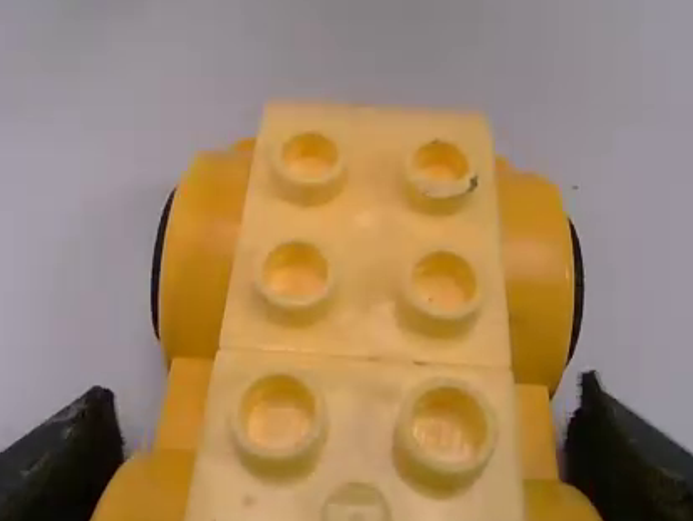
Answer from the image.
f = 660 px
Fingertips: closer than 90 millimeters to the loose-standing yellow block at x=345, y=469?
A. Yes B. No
A
